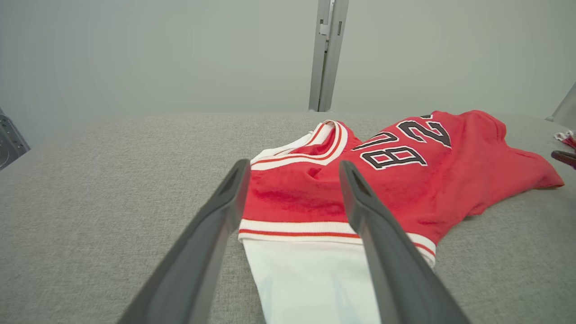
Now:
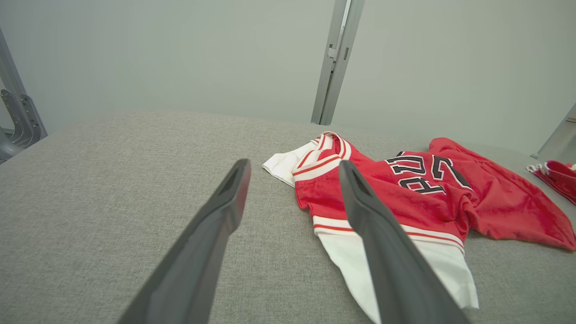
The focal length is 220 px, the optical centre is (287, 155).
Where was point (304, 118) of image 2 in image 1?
[301, 106]
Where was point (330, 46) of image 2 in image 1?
[321, 21]
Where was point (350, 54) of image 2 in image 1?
[344, 29]
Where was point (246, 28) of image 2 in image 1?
[225, 12]
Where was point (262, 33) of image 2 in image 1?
[244, 15]
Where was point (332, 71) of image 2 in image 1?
[326, 51]
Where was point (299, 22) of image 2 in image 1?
out of view
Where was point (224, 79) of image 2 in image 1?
[209, 73]
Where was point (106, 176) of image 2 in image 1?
[68, 207]
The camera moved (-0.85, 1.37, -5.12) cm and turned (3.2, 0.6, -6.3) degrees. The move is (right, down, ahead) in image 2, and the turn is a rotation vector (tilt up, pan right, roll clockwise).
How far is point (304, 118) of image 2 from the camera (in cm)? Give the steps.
Match in image 1: (301, 106)
Lens distortion: small
Without the rotation = (301, 106) rotated by (-3.2, -0.6, 6.3) degrees = (303, 120)
Disparity in y = 120 - 118 = 2 px, too small to triangulate
Depth by eye ≈ 77.9 cm
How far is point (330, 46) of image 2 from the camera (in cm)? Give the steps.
Match in image 1: (321, 21)
Lens distortion: small
Without the rotation = (321, 21) rotated by (-3.2, -0.6, 6.3) degrees = (331, 42)
Disparity in y = 42 - 46 = -4 px, too small to triangulate
Depth by eye ≈ 65.5 cm
